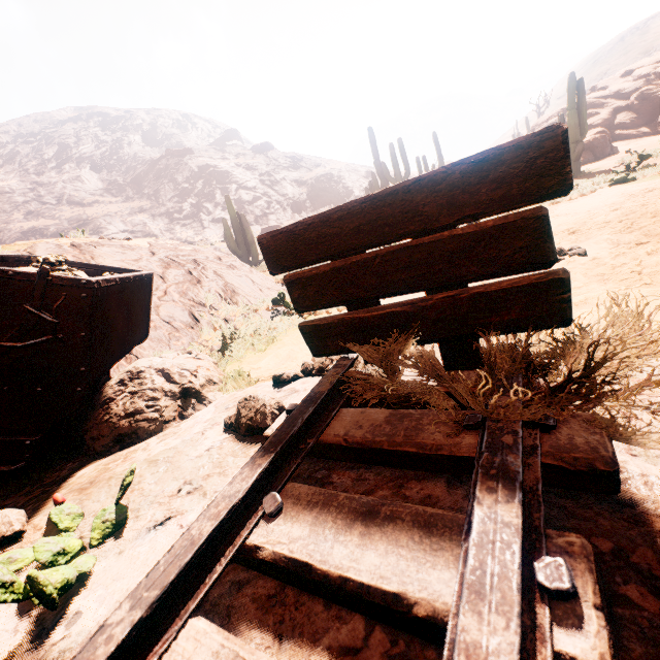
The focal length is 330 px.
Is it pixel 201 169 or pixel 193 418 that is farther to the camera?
pixel 201 169

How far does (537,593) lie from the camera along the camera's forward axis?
1.94 ft

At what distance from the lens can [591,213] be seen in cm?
601

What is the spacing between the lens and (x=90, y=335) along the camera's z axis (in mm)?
1972

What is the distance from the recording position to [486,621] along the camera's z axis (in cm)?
52

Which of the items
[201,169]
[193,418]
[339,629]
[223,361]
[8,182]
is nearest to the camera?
[339,629]

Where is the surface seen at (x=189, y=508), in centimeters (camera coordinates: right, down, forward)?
(-57, 73, 134)

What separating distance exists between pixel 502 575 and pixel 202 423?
1871mm

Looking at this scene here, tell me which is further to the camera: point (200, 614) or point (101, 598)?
point (101, 598)

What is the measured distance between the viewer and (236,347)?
144 inches

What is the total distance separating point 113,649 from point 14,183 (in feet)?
265

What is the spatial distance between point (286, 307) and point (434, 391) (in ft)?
15.6

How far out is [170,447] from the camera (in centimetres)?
186

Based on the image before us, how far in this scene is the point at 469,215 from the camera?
3.57ft

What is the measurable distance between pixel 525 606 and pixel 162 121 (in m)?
93.2

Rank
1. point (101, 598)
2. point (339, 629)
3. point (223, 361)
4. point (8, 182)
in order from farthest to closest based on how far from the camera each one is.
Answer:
1. point (8, 182)
2. point (223, 361)
3. point (101, 598)
4. point (339, 629)

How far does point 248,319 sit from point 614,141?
2574cm

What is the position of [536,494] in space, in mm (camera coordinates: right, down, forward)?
(477, 379, 761)

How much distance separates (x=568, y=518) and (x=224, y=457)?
140 centimetres

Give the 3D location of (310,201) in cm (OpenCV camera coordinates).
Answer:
(-279, -1875, 4819)

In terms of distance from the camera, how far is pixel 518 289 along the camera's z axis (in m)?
1.11

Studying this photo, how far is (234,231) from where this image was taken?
18.0 metres

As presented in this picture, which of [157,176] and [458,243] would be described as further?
[157,176]
